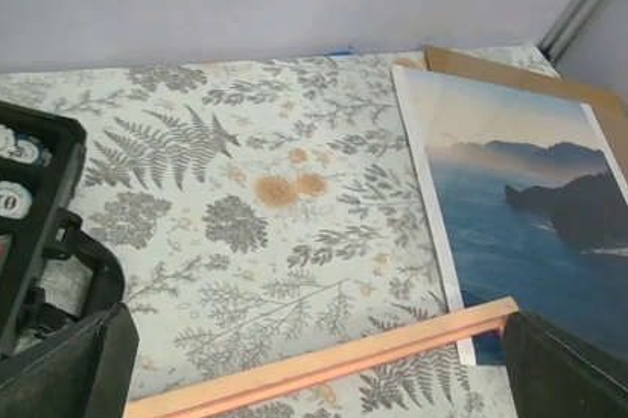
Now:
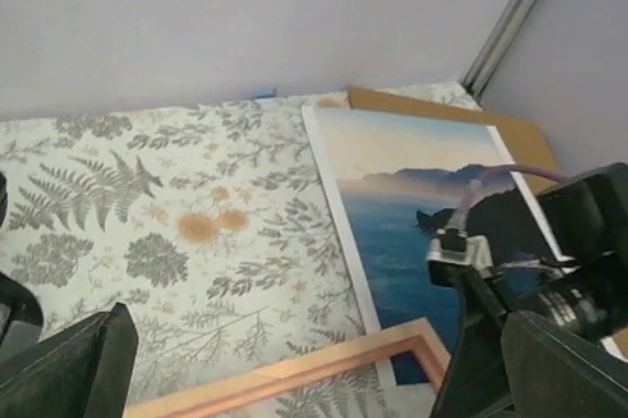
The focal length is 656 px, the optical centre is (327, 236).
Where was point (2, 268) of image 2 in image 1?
[83, 227]
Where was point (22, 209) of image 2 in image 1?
[98, 164]
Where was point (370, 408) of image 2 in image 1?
[453, 389]
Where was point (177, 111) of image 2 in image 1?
[251, 66]
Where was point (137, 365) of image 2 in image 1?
[216, 337]
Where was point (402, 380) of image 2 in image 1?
[484, 362]
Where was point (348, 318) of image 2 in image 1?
[430, 294]
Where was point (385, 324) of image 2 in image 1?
[468, 302]
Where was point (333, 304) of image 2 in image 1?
[415, 278]
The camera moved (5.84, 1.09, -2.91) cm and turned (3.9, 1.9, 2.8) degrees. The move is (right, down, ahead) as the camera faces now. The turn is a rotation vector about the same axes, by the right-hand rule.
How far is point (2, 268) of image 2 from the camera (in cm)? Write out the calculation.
Match in image 1: (83, 227)
Lens distortion: small
Corrected for the turn = (83, 227) rotated by (-3.9, -1.9, -2.8) degrees = (58, 285)
Parallax in x = 58 − 2 = 56 px
Pixels from centre = 58 − 327 = -269 px
Depth = (focal length × move right − pixels from centre × move ahead) ÷ parallax = (656 × 5.84 − (-269) × (-2.91)) ÷ 56 = (3831.04 − 782.79) ÷ 56 = 3048.25 ÷ 56 = 54.4 cm
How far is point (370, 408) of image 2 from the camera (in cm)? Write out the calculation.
Match in image 1: (453, 389)
Lens distortion: small
Corrected for the turn = (453, 389) rotated by (-3.9, -1.9, -2.8) degrees = (441, 430)
Parallax in x = 441 − 370 = 71 px
Pixels from centre = 441 − 327 = 114 px
Depth = (focal length × move right − pixels from centre × move ahead) ÷ parallax = (656 × 5.84 − 114 × (-2.91)) ÷ 71 = (3831.04 − (-331.74)) ÷ 71 = 4162.78 ÷ 71 = 58.6 cm
